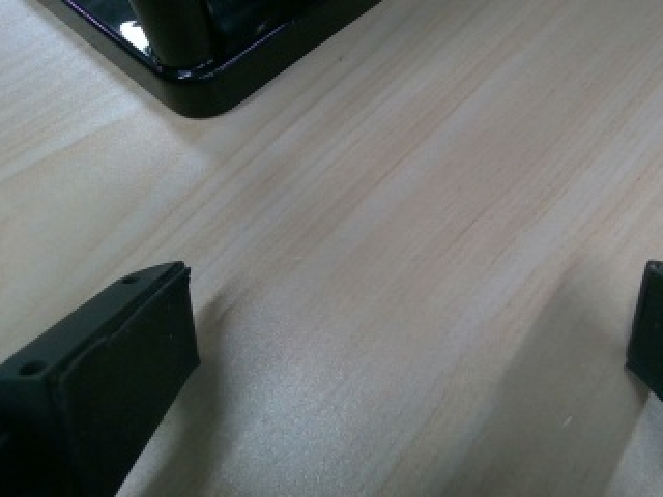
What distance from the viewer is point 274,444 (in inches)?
3.58

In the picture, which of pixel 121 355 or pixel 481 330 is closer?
pixel 121 355

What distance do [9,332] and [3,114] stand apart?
0.221 feet

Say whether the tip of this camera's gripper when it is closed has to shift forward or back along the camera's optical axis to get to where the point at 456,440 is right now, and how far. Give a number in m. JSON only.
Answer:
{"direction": "back", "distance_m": 0.024}

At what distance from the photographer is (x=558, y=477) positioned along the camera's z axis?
8.4 cm

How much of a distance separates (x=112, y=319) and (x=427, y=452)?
6.3cm

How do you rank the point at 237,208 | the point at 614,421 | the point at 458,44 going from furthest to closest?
the point at 458,44 → the point at 237,208 → the point at 614,421

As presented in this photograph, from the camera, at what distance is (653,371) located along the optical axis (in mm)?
76

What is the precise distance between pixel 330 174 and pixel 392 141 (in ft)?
0.065

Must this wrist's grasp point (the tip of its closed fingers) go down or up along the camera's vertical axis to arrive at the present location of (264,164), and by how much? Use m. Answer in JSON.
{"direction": "up", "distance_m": 0.030}

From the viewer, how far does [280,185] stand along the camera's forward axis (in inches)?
4.66

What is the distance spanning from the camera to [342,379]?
9.5 centimetres

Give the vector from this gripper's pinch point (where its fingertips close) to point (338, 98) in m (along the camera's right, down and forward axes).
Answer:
(-0.016, -0.051, 0.018)

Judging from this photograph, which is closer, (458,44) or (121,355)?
(121,355)

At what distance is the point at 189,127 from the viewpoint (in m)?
0.129

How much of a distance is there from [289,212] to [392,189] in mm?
27

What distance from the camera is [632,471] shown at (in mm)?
83

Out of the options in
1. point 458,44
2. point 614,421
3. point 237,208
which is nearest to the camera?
point 614,421

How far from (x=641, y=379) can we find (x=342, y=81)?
0.353ft

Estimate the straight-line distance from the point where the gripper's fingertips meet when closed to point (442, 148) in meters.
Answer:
0.038

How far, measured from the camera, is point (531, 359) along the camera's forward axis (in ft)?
0.309

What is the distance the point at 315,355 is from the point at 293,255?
2.5cm

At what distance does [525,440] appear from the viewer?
0.087 meters

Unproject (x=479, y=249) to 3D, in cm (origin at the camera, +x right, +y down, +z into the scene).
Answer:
(3.6, 0.0, 10.7)

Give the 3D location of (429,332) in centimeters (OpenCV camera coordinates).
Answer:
(2.2, 1.9, 9.9)

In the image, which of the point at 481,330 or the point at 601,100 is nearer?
the point at 481,330

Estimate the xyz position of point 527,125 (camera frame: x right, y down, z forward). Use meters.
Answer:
(0.055, -0.035, 0.122)
